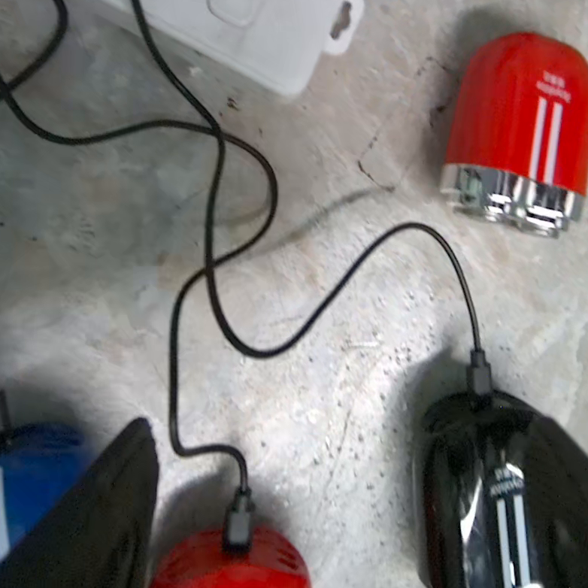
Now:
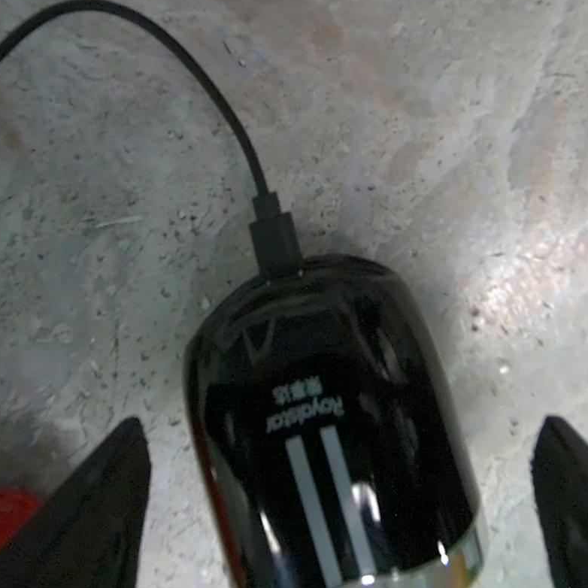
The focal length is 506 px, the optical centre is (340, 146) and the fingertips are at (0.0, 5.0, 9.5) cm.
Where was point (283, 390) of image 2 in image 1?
[500, 471]
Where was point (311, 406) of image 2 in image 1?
[511, 483]
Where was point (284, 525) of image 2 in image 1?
[492, 550]
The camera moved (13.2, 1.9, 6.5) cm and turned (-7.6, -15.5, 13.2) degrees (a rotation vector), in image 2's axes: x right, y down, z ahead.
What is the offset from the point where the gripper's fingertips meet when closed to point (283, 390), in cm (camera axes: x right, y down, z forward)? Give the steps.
Match in image 1: (500, 471)
Lens distortion: small
With the camera's turn undone = (500, 471) rotated by (7.6, 15.5, -13.2) degrees = (721, 360)
Disparity in x = 721 - 283 = 438 px
Pixels from centre = 721 - 340 = 381 px
Depth = (focal length × move right - pixels from centre × move ahead) / disparity = (506 × 13.2 - 381 × 6.5) / 438 = (6679.2 - 2476.5) / 438 = 4202.7 / 438 = 9.6 cm
Right of the camera ≈ -1.1 cm
Down from the camera ≈ 4.3 cm
Offset = (right, down, depth) - fingertips = (-1.1, 4.3, 9.6) - (0.0, 5.0, 9.5) = (-1.1, -0.7, 0.1) cm
Would the fingertips close on that exact spot? yes
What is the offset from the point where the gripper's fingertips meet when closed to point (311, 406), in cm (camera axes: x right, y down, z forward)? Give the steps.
Match in image 1: (511, 483)
Lens distortion: small
With the camera's turn undone = (511, 483) rotated by (7.6, 15.5, -13.2) degrees = (737, 371)
Disparity in x = 737 - 311 = 426 px
Pixels from centre = 737 - 340 = 397 px
Depth = (focal length × move right - pixels from centre × move ahead) / disparity = (506 × 13.2 - 397 × 6.5) / 426 = (6679.2 - 2580.5) / 426 = 4098.7 / 426 = 9.6 cm
Right of the camera ≈ -0.5 cm
Down from the camera ≈ 4.6 cm
Offset = (right, down, depth) - fingertips = (-0.5, 4.6, 9.6) - (0.0, 5.0, 9.5) = (-0.5, -0.4, 0.1) cm
Would the fingertips close on that exact spot? yes
